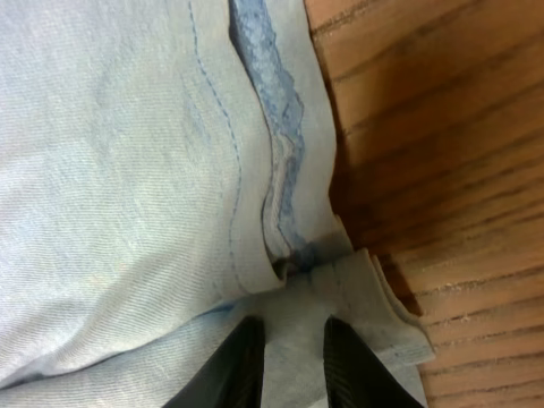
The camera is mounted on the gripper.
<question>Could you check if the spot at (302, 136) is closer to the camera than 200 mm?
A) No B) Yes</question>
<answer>B</answer>
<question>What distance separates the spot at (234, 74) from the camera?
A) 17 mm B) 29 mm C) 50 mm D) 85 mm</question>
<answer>D</answer>
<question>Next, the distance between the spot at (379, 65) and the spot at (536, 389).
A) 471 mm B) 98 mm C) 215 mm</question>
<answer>B</answer>
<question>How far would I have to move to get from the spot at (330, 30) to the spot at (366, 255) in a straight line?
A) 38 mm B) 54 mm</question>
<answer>B</answer>
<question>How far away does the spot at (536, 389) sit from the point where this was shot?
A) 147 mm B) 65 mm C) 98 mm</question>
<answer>C</answer>
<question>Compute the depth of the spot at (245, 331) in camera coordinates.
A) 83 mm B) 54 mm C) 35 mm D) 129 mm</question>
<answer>A</answer>
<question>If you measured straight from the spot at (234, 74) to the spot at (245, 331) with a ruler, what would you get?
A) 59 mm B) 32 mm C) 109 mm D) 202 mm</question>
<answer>A</answer>
